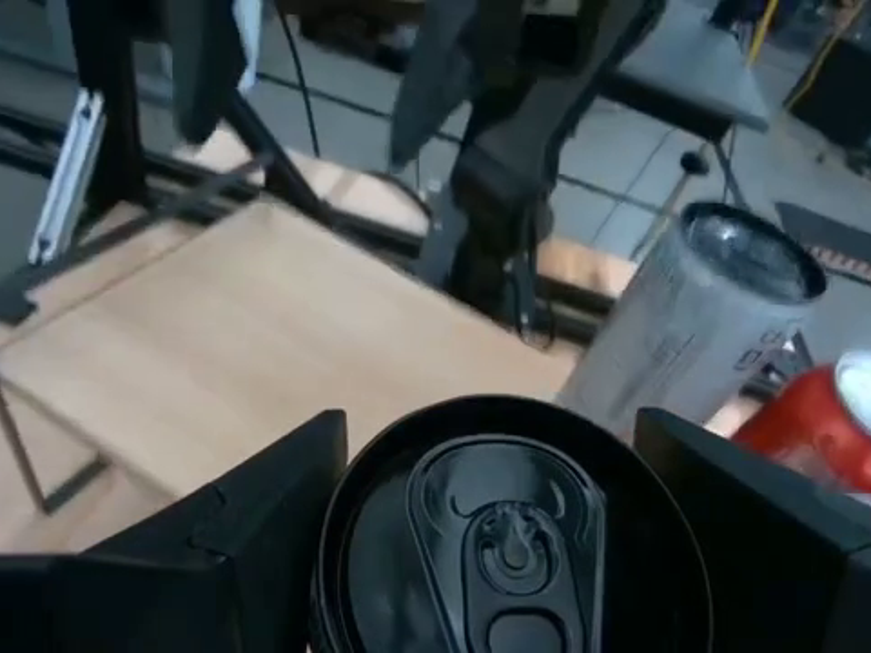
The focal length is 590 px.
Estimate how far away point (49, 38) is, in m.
2.17
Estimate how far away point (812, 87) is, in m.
3.74
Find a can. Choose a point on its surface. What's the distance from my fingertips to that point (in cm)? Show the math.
Where the fingertips would meet: at (500, 430), depth ≈ 10.9 cm
Can: at (728, 283), depth ≈ 18.4 cm
Forward = object depth − fingertip depth = 18.4 − 10.9 = 7.5 cm
Right of the fingertips ≈ 7.9 cm
Down from the fingertips ≈ -3.3 cm
Straight-line distance = √(forward² + right² + down²) = √(7.5² + 7.9² + (-3.3)²) = 11.4 cm
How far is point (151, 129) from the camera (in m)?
0.64
